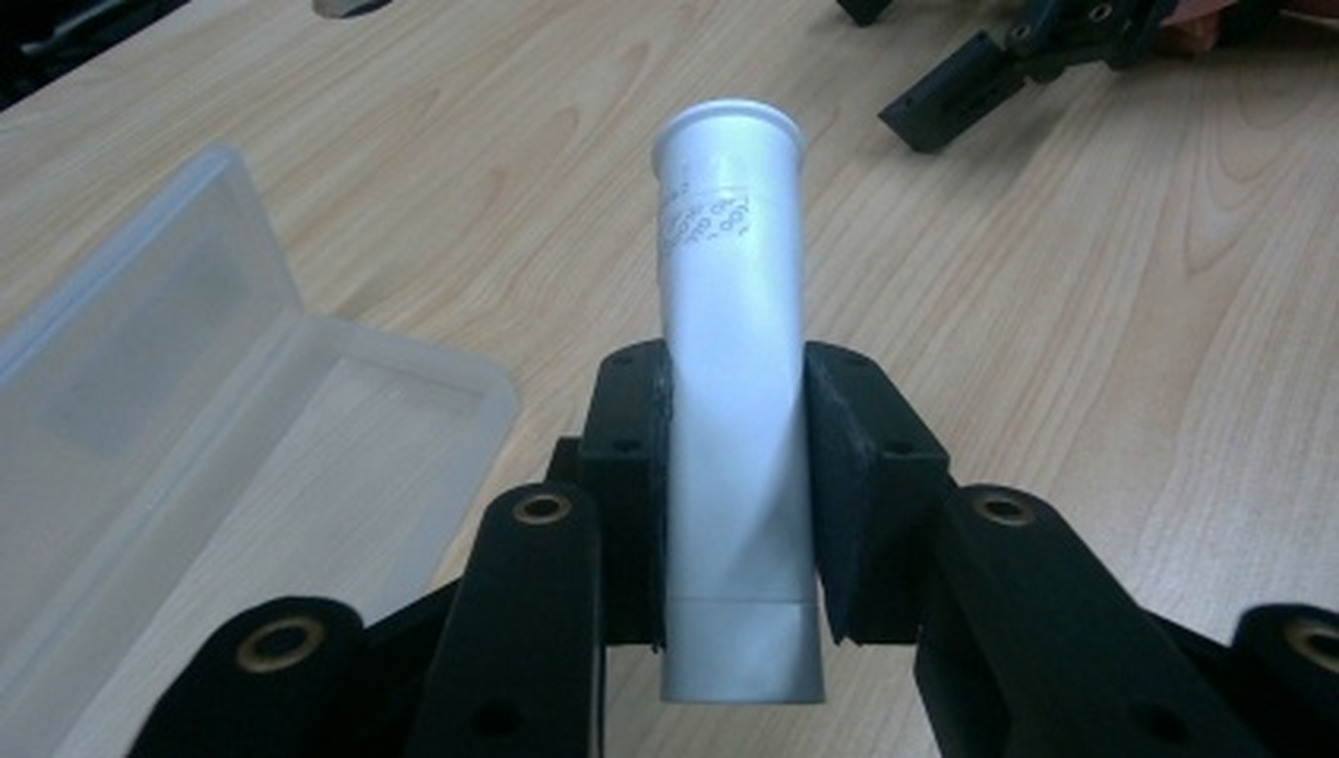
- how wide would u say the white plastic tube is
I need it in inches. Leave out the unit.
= 0.7
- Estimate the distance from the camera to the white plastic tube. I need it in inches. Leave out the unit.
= 3.4
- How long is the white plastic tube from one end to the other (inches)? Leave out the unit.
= 3.4
